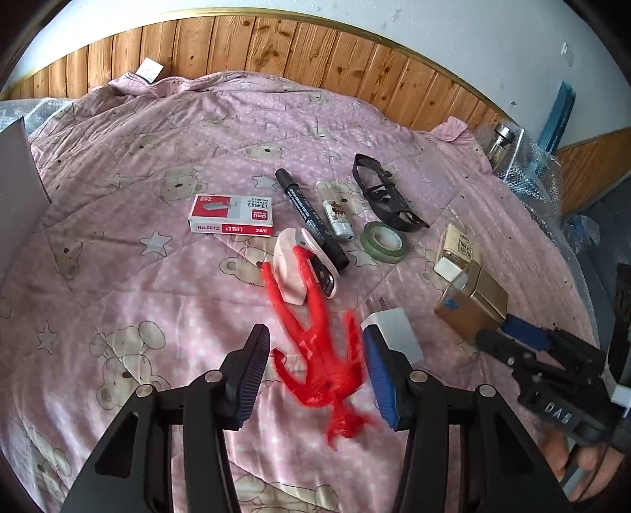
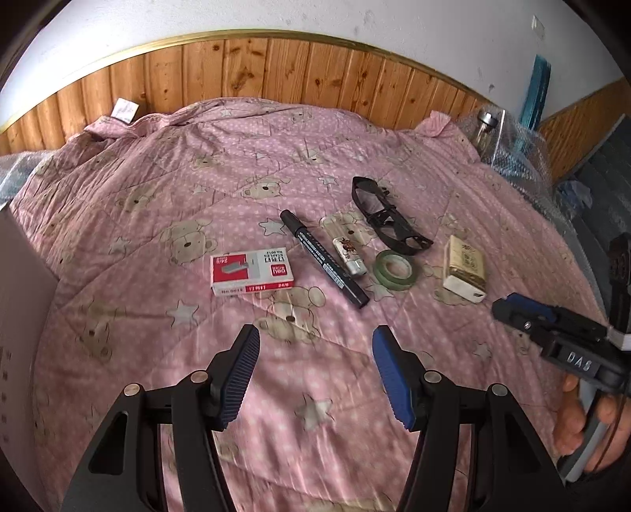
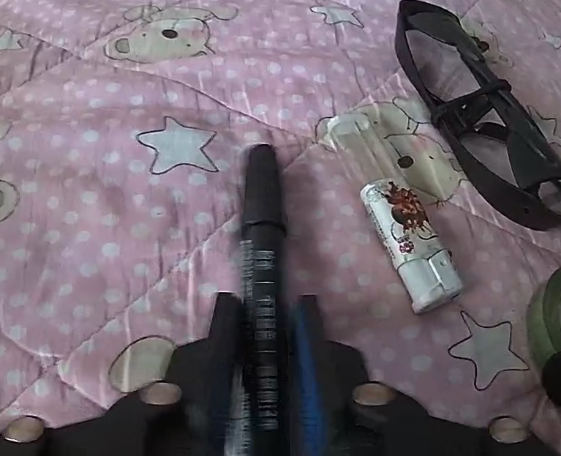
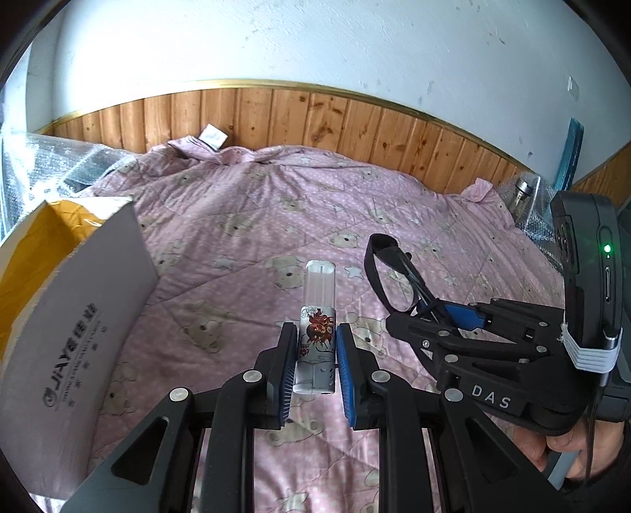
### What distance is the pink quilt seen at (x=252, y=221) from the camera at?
~39.1 centimeters

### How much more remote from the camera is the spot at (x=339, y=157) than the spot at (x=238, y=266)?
~27.7 centimeters

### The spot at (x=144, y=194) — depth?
~38.7 centimeters

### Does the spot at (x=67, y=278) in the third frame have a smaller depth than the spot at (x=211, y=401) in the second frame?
no

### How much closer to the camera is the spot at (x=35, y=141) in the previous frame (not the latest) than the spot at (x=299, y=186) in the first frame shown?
10.4 centimeters

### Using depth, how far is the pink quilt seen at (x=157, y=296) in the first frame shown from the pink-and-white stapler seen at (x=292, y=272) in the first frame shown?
~9.6 centimeters

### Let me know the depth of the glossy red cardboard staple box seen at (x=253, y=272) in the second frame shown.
~20.1 centimeters

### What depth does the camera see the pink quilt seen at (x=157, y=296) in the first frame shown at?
~14.0 centimeters

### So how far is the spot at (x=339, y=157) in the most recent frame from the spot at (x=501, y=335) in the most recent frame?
~57.0 centimeters

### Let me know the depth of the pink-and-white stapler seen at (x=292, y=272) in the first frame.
~16.2 centimeters

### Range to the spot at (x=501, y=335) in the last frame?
~13.2 centimeters

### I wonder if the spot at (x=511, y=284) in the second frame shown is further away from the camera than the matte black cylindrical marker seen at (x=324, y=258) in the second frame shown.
yes

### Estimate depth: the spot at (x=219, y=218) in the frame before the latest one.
~14.6 centimeters

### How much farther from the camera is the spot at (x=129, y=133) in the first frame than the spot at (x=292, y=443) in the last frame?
6.5 centimeters

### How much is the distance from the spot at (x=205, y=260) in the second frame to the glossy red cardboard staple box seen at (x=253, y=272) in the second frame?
~5.5 centimeters

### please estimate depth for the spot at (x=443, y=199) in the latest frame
~61.7 centimeters

